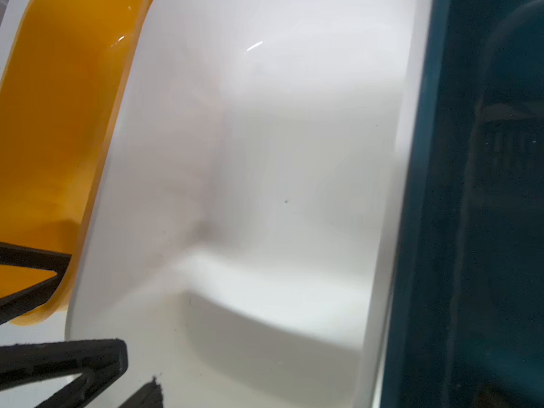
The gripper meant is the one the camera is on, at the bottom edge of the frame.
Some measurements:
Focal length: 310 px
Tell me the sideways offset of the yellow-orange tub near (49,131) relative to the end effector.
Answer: Left: 21.3 cm
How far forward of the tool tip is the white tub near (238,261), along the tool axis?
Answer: 10.6 cm
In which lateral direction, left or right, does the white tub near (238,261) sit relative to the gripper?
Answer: Left
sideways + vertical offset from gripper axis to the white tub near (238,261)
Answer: Left: 4.9 cm, then down: 2.5 cm
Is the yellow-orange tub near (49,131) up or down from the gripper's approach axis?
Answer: Up
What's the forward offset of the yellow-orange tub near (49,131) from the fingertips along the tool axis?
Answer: 19.3 cm
